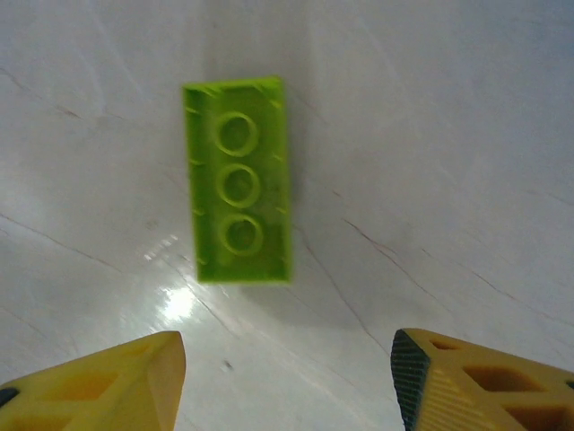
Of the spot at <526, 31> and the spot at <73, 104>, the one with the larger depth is the spot at <73, 104>.
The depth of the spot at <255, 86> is 10.6 cm.
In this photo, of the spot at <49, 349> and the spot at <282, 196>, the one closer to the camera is the spot at <282, 196>.
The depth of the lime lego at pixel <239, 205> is 11.1 cm.
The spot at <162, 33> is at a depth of 12.0 cm.
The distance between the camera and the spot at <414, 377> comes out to 7.9 cm.
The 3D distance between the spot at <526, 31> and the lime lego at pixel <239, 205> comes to 10.1 cm.
